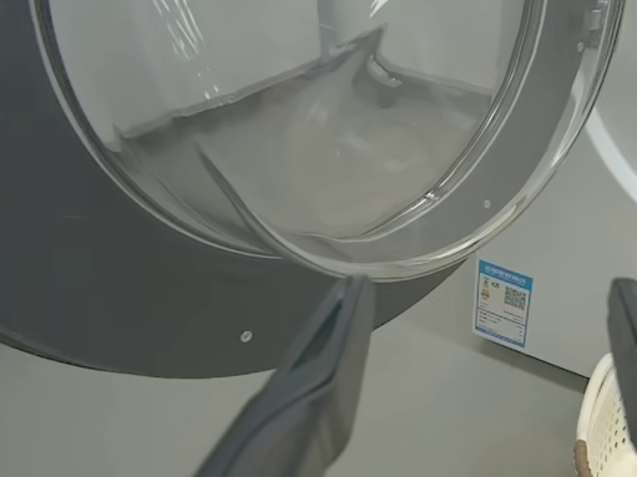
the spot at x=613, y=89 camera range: 47.1 cm.
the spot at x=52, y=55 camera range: 25.9 cm.
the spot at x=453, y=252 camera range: 33.3 cm.
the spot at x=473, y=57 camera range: 35.7 cm.
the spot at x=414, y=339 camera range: 76.4 cm.
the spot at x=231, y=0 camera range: 27.0 cm.
